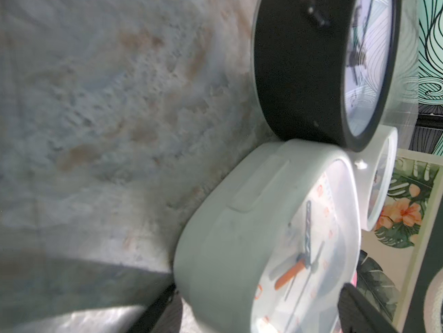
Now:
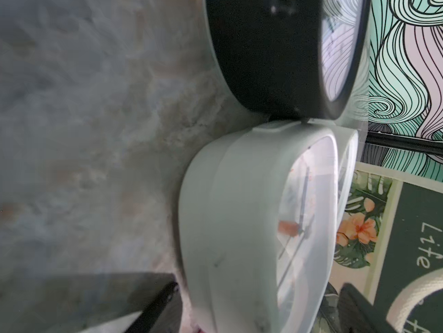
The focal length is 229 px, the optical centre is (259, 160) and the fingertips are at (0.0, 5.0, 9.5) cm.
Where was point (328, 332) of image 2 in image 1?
[374, 302]
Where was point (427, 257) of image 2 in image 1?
out of view
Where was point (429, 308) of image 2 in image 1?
out of view
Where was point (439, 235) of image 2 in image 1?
out of view
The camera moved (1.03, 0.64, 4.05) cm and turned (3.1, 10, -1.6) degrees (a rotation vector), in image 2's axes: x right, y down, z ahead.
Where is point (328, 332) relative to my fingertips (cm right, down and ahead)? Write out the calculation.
Match in image 1: (374, 302)
Lens distortion: small
Corrected for the turn = (374, 302) rotated by (-3.1, -10, 1.6) degrees = (327, 312)
Parallax in y = 312 - 332 = -20 px
Pixels from centre = 312 - 160 = 152 px
Depth = (focal length * move down - pixels from centre * move ahead) / parallax = (229 * 0.64 - 152 * 4.05) / (-20) = (146.56 - 615.6) / (-20) = -469.04 / (-20) = 23.5 cm
Right of the camera ~ 7.2 cm
Down from the camera ~ 16.5 cm
Offset = (right, down, depth) - fingertips = (7.2, 16.5, 23.5) - (0.0, 5.0, 9.5) = (7.2, 11.5, 14.0) cm
Would the fingertips close on that exact spot? no
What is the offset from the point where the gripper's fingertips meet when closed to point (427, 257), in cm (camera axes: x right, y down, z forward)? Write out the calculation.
Match in image 1: out of view, so can't triangulate
Depth ~ 21.4 cm
Right of the camera ~ 15.8 cm
Down from the camera ~ 8.5 cm
Offset = (right, down, depth) - fingertips = (15.8, 8.5, 21.4) - (0.0, 5.0, 9.5) = (15.8, 3.5, 11.9) cm
Would the fingertips close on that exact spot? no
